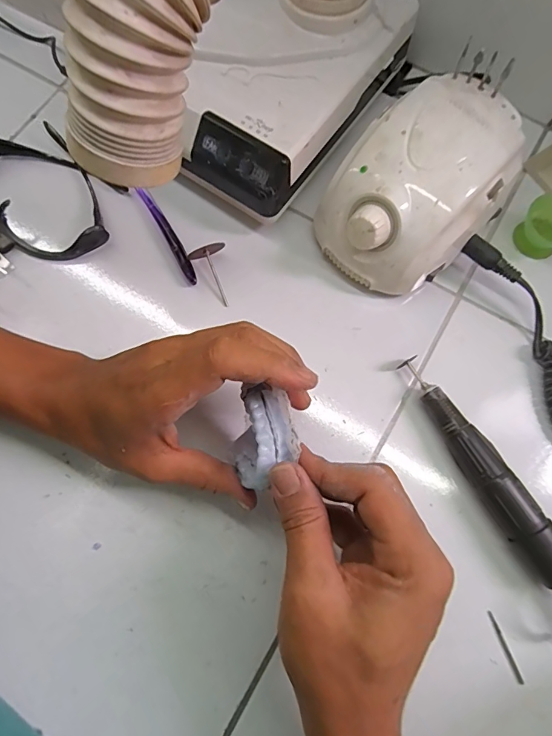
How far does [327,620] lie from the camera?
0.19m

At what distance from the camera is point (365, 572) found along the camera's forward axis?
0.21 meters

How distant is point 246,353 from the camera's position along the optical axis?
0.21m

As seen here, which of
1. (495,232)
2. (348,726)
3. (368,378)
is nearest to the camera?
(348,726)

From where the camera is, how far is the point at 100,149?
0.22 metres

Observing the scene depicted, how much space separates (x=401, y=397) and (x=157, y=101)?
24.3 cm

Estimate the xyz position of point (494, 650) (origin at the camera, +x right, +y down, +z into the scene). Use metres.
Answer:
(0.140, 0.181, 0.276)

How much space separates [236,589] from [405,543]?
14.0 centimetres

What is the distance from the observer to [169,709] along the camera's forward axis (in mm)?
269

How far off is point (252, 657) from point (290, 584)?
0.12 meters

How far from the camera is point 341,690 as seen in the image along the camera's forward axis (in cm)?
18.6

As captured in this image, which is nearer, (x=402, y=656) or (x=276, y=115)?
(x=402, y=656)

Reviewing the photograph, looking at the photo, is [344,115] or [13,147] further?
[13,147]

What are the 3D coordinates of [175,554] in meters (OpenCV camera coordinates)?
(-0.068, 0.127, 0.293)

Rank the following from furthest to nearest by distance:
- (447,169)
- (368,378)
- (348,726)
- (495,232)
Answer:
(495,232), (368,378), (447,169), (348,726)

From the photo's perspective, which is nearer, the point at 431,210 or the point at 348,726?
the point at 348,726

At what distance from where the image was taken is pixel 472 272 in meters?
0.35

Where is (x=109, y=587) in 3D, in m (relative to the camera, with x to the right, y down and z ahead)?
(-0.111, 0.146, 0.287)

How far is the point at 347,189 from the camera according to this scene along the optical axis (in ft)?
0.99

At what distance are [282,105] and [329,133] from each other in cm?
4.2

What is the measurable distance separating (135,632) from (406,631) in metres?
0.18

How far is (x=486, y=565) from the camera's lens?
29.2 centimetres

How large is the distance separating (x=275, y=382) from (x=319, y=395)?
0.362ft
